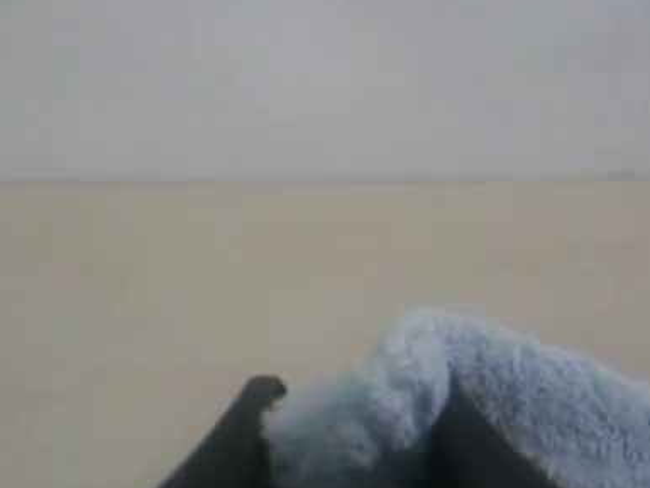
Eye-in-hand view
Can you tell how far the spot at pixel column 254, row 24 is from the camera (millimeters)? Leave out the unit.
557
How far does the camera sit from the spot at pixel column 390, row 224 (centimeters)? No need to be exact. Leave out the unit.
61
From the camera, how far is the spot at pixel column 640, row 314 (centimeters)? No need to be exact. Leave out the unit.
54
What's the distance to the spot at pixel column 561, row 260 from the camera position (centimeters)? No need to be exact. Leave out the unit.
59
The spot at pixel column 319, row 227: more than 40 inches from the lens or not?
No.
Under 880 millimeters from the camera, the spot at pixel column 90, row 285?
Yes.
